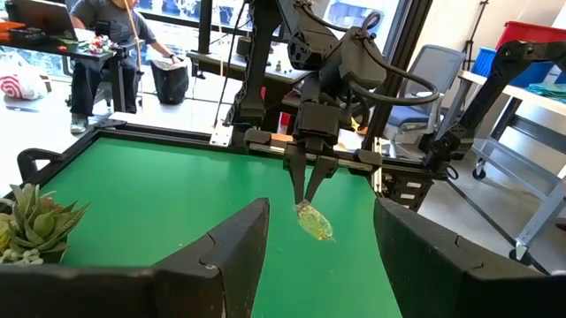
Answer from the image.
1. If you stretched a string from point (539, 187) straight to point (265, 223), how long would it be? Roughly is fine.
It comes to 10 feet.
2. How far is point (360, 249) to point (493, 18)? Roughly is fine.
Roughly 11 feet in a straight line.
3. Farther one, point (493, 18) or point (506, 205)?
Farther: point (493, 18)
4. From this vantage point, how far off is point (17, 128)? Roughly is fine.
I'd estimate 8 feet.
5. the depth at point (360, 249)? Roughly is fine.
2 feet or so.
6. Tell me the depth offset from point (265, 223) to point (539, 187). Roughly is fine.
Estimated 7 feet.
